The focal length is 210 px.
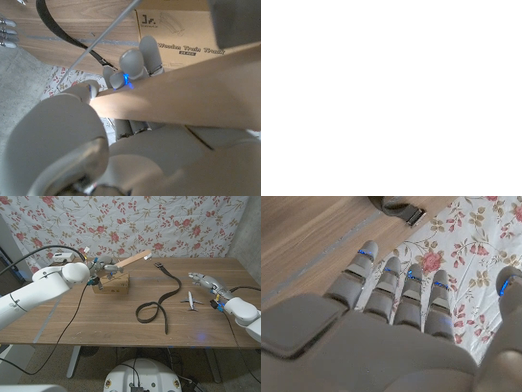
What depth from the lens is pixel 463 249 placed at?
613 millimetres

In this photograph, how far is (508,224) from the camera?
2.019 ft

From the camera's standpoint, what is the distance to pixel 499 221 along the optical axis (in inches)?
24.29

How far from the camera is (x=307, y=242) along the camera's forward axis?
11.03 inches

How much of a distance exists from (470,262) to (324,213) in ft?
1.558

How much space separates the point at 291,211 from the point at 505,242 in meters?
0.602

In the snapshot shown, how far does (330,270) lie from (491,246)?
18.63 inches

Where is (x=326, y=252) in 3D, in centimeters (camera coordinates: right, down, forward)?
(-9.7, -6.0, 33.9)

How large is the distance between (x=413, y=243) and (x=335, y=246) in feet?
1.057

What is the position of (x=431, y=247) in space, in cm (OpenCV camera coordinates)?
(12.0, -12.9, 61.6)

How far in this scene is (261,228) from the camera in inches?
8.31

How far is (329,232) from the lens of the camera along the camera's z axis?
29.4 cm

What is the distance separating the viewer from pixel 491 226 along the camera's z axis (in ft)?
2.022

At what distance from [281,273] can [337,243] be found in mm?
84

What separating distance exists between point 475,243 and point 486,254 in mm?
46

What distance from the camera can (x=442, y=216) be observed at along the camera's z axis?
0.622 meters

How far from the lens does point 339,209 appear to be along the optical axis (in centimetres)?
26.6

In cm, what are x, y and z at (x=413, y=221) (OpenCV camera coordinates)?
(5.0, -15.2, 47.0)
